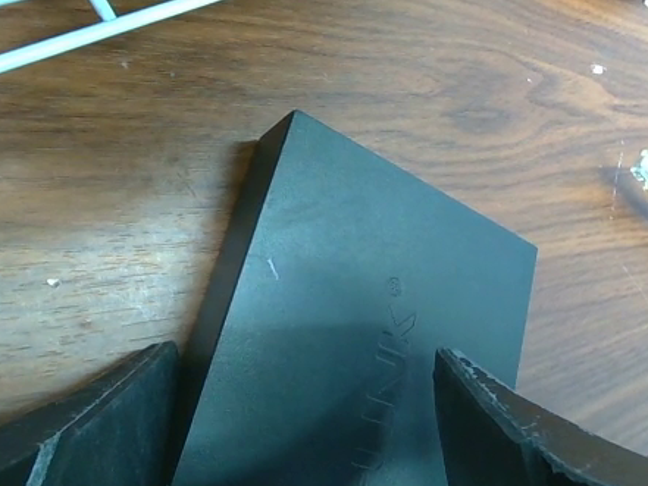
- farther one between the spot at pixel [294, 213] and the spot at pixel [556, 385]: the spot at pixel [556, 385]
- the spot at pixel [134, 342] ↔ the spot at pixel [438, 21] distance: 17 cm
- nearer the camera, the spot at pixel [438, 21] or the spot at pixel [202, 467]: the spot at pixel [202, 467]
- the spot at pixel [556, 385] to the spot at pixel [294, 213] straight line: 14 cm
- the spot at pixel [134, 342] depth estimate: 15 cm
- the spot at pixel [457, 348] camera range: 17 cm
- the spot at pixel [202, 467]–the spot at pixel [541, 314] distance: 16 cm
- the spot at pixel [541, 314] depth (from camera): 23 cm
